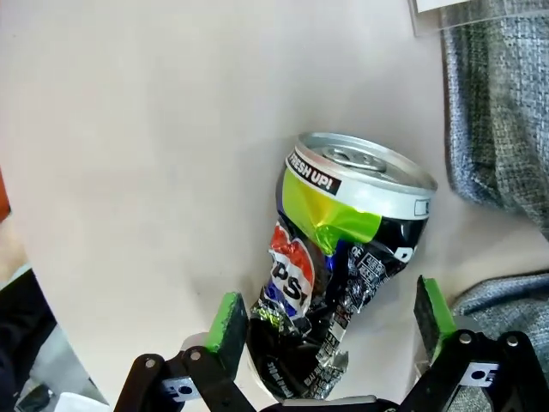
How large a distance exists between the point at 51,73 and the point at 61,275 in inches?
6.03

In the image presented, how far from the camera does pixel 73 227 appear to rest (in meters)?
0.183

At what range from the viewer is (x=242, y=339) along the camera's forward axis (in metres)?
0.130

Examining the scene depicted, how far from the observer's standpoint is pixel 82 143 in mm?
158

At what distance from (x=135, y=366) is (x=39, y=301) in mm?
1006

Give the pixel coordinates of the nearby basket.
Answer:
(498, 130)

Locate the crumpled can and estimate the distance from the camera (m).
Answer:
[343,257], 0.102 m

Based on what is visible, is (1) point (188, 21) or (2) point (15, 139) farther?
(2) point (15, 139)

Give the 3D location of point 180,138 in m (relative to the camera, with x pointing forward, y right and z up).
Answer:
(0.147, -0.047, 0.036)

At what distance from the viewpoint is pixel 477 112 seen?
4.36 inches

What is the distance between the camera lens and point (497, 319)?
12.6 cm

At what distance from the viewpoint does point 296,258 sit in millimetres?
126

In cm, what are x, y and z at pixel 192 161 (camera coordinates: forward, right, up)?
(15.1, -4.1, 2.4)

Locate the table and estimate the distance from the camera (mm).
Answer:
[155,172], 156 mm

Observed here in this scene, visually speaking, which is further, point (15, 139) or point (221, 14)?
point (15, 139)

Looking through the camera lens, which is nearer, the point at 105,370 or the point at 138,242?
the point at 138,242

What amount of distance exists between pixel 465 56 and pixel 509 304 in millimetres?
128

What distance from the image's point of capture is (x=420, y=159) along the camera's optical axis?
13.1 cm

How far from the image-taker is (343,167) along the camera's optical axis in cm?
8.9

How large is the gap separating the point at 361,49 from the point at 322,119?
37 mm
